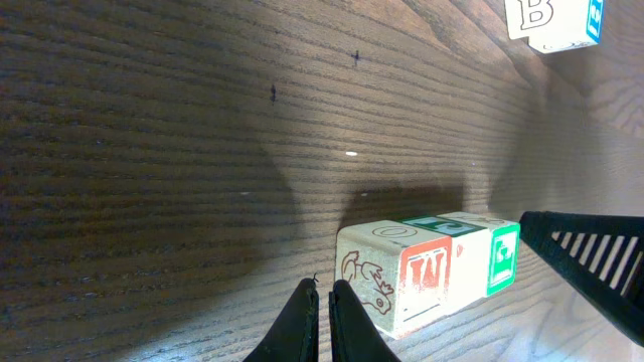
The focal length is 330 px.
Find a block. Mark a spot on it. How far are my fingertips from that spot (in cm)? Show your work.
Where the fingertips would meet: at (320, 297), depth ~ 9.5 cm
Block: at (394, 255), depth ~ 10.1 cm
Forward = object depth - fingertip depth = 10.1 - 9.5 = 0.6 cm
Right of the fingertips ~ 2.3 cm
Down from the fingertips ~ -1.1 cm
Total distance = sqrt(forward**2 + right**2 + down**2) = sqrt(0.6**2 + 2.3**2 + (-1.1)**2) = 2.6 cm
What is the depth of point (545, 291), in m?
0.286
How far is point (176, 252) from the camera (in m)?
0.088
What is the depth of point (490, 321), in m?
0.219
